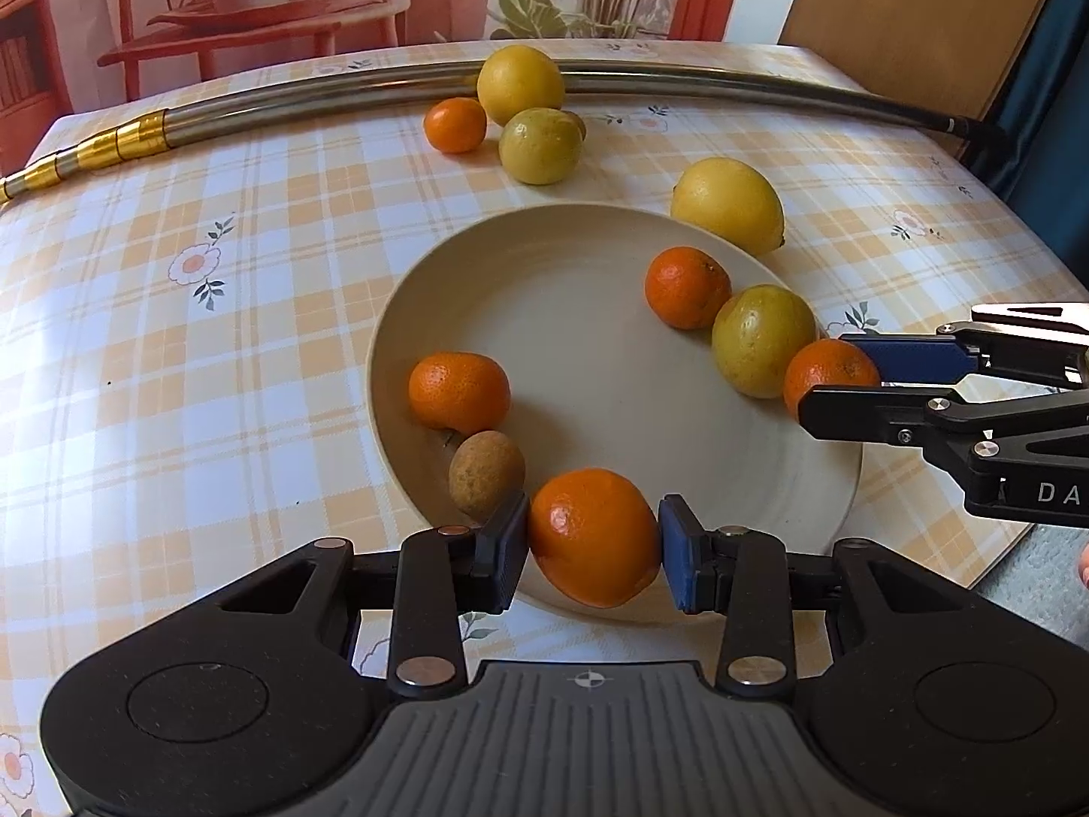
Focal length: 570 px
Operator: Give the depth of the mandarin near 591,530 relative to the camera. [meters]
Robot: 0.136
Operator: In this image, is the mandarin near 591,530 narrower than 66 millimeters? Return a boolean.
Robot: true
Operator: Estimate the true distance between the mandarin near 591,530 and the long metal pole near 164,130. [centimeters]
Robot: 38.1
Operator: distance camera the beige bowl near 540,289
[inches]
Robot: 10.1
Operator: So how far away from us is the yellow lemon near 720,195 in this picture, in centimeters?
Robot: 27.0
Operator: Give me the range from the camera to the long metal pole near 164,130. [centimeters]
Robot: 27.5
